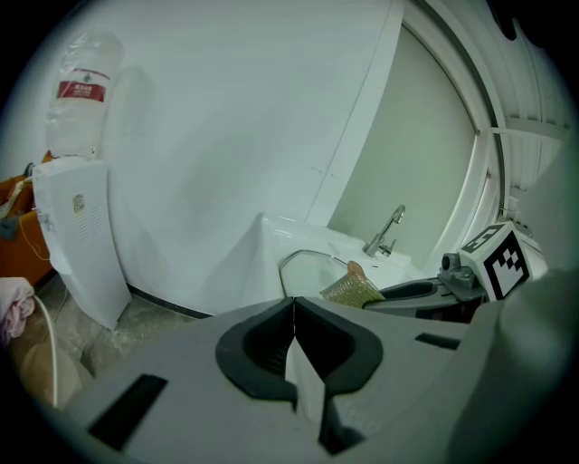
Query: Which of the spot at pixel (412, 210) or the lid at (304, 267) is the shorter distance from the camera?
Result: the lid at (304, 267)
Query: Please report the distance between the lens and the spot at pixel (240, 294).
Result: 25.4 inches
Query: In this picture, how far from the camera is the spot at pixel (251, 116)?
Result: 13.8 inches
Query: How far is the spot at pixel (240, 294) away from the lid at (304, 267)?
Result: 19.1 inches
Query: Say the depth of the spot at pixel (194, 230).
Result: 18.8 inches
